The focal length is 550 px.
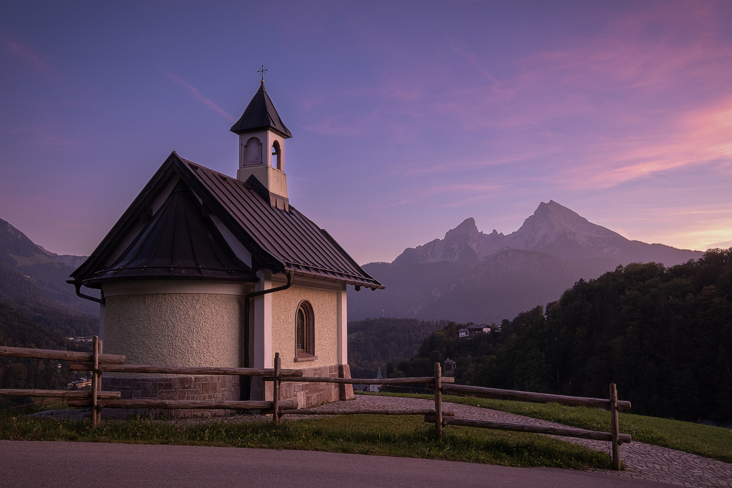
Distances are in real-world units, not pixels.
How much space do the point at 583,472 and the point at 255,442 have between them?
17.7 feet

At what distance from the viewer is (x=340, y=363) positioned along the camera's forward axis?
58.7 ft

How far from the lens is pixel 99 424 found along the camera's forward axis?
9.72 m

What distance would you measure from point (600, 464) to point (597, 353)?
245 ft

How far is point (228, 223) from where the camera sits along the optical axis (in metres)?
14.5

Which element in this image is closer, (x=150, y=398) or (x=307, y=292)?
(x=150, y=398)

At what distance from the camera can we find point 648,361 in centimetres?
6611

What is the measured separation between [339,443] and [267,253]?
5.79 metres

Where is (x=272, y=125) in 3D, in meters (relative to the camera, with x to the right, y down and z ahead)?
(-3.25, -4.08, 19.16)

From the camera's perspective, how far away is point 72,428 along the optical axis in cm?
944

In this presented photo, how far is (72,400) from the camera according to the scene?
31.9 ft

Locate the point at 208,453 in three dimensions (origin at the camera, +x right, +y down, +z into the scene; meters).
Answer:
(-2.36, 3.14, 8.15)

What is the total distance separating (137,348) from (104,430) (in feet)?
13.4

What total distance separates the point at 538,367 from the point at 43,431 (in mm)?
77775

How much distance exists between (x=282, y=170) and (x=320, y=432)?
1184cm

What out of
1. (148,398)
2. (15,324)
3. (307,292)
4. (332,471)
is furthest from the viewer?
(15,324)

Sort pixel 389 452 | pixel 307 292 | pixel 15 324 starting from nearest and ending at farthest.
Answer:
pixel 389 452 < pixel 307 292 < pixel 15 324

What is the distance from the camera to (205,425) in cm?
1021

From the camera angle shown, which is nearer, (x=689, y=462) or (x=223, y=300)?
(x=689, y=462)

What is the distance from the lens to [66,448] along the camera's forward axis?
26.1 ft

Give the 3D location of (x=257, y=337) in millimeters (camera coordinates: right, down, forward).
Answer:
(-2769, 2376, 13913)

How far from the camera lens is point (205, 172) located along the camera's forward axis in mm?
16673

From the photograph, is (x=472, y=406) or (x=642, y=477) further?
(x=472, y=406)
